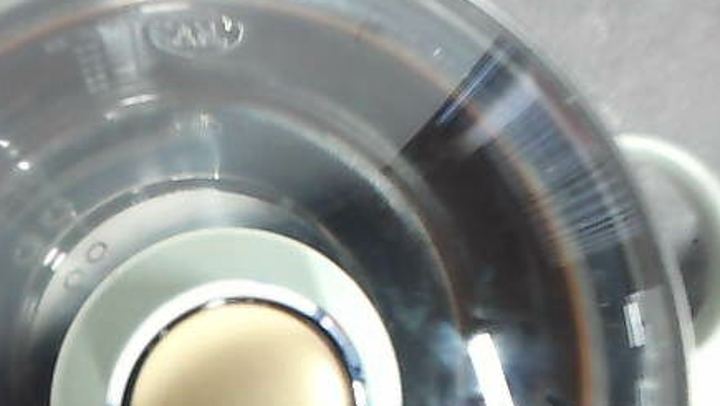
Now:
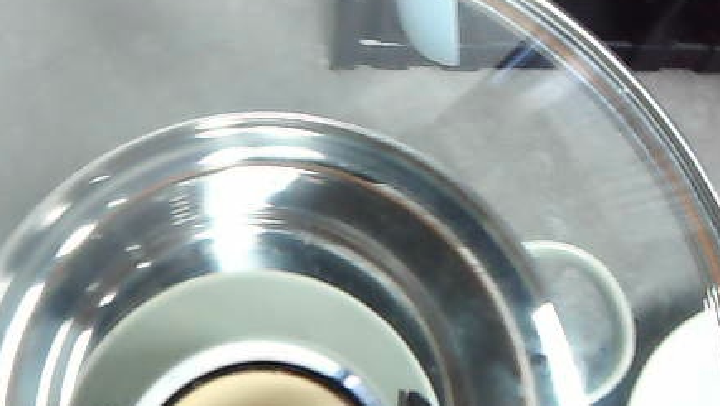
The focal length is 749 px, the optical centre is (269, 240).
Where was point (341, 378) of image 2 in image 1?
moved
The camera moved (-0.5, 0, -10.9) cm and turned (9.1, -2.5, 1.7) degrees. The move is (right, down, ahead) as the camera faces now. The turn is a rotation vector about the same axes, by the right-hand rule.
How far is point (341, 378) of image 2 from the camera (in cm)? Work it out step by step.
Same point in image 1: it moved, so can't triangulate
Estimated depth ≈ 11.3 cm
